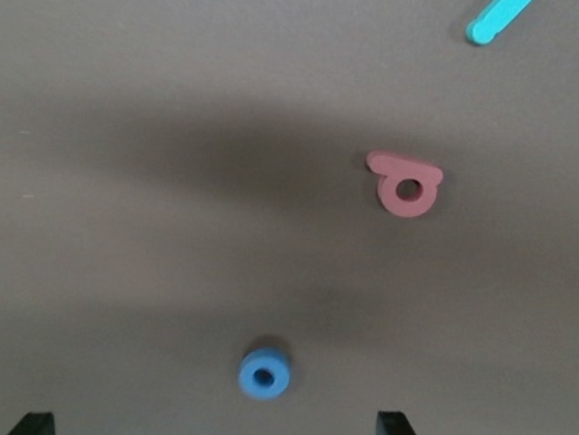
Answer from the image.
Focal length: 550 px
[request] please estimate depth for point [168, 4]
I need it in inches.
[reply] 8.5 in.
[request] how far between point [145, 418] and point [168, 4]
I need it in inches.
[reply] 8.2 in.
[request] Please compute the straight-line distance between point [125, 392] and point [76, 184]. I need it in inches.
[reply] 4.5 in.
[request] How far do you reckon point [372, 82] is from point [334, 340] (inches)?
[reply] 5.0 in.
[request] How far away from the viewer does point [189, 395] sit (inches)?
[reply] 11.1 in.
[request] Need depth of point [76, 184] from the camera. I need it in inches.
[reply] 9.4 in.
[request] Nearer to camera: point [372, 82], or point [125, 392]?
[reply] Point [372, 82].
